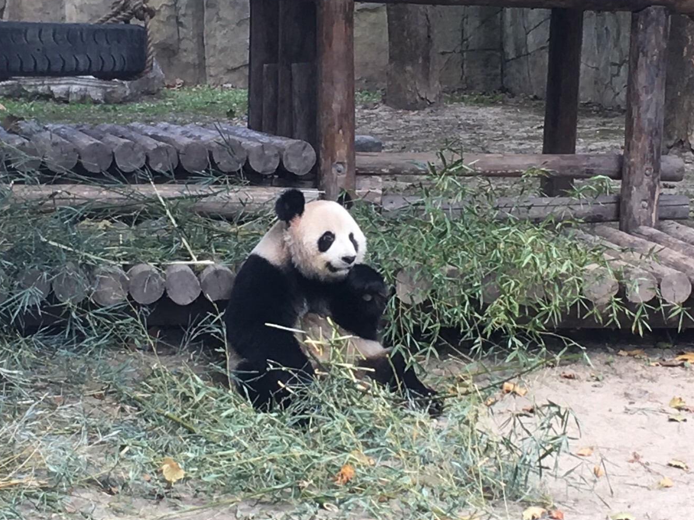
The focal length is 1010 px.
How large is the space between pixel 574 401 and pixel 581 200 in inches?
61.4

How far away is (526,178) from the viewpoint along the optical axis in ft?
15.9

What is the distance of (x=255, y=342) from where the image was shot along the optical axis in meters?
3.46

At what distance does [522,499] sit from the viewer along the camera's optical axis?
9.28 feet

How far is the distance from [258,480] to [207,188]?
2.02 meters

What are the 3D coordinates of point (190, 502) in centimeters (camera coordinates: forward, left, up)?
(283, 44, -68)

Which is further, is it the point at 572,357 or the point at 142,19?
the point at 142,19

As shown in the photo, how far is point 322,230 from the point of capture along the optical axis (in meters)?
3.51

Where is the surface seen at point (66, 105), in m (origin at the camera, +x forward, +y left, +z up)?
(12.02, 3.33, 1.83)

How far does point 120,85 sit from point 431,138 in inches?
183

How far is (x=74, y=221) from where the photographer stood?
4390mm

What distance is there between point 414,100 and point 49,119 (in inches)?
162

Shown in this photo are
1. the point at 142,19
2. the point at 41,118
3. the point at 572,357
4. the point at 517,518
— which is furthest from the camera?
the point at 142,19

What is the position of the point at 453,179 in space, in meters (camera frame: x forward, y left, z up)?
(4.30, -0.45, 0.34)

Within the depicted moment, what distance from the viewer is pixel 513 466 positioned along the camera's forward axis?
9.55 ft

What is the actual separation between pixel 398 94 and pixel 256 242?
7871 mm

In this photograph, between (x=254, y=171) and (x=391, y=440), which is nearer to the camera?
(x=391, y=440)

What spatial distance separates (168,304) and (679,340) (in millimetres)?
2252

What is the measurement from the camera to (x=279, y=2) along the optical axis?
5.55 meters

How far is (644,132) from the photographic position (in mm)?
4938

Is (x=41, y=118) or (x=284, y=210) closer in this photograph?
(x=284, y=210)

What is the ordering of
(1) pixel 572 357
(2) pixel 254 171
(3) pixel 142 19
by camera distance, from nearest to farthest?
(1) pixel 572 357 < (2) pixel 254 171 < (3) pixel 142 19

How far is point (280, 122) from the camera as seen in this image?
5.61 metres
